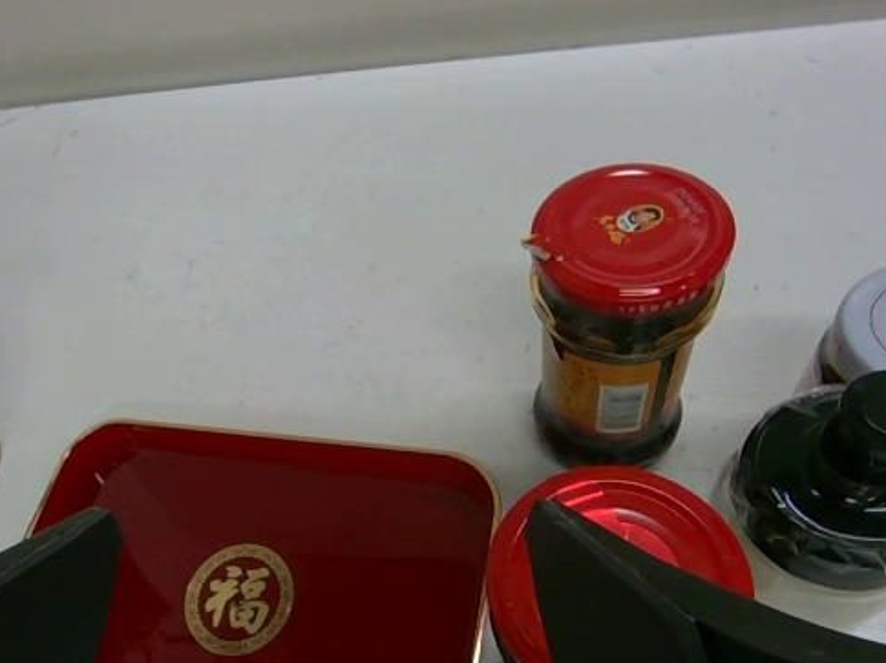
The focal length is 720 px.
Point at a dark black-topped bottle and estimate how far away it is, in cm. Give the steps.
Position in the image: (826, 481)
Opposite edges: (826, 389), (826, 587)
Size in the image = 587 - 389 = 198 px
True size ~ 6.0 cm
Distance = focal length * true size / size in the image = 720 * 6.0 / 198 = 21.8 cm
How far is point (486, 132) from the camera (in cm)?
48.7
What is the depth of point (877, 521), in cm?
19.8
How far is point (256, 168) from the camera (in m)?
0.52
